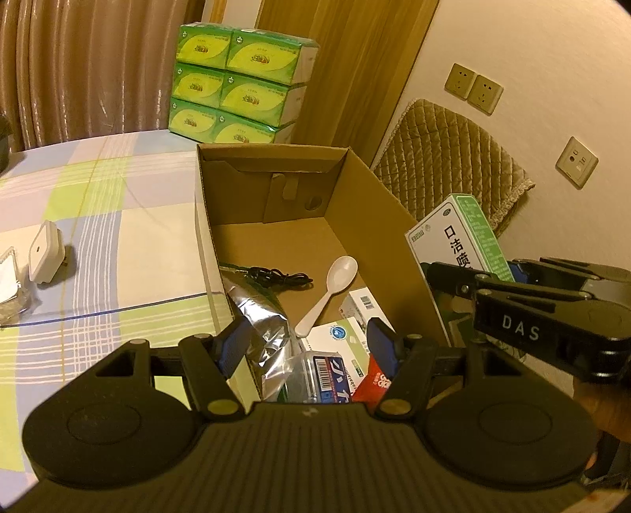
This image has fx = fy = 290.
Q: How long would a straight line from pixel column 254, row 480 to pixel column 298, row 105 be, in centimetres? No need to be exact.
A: Estimated: 58 centimetres.
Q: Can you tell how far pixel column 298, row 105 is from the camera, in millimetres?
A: Close to 523 millimetres.
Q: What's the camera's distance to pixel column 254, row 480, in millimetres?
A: I'd say 39 millimetres.
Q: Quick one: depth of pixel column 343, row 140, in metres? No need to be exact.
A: About 0.85 metres.
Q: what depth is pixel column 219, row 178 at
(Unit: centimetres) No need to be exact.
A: About 35 centimetres from the camera.
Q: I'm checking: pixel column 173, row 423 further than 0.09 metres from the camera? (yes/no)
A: no
